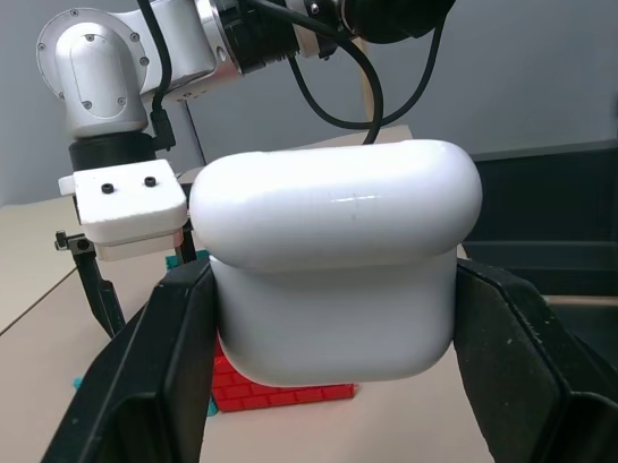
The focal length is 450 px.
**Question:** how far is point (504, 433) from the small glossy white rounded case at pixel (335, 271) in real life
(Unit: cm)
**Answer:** About 4.0 cm.

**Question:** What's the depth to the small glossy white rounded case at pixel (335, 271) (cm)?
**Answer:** About 8.6 cm.

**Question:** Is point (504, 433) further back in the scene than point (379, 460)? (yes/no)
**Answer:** No.

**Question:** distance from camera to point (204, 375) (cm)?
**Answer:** About 8.2 cm.

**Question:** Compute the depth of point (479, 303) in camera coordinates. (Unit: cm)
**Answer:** About 8.3 cm.

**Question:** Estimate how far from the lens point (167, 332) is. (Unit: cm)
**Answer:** About 6.8 cm.

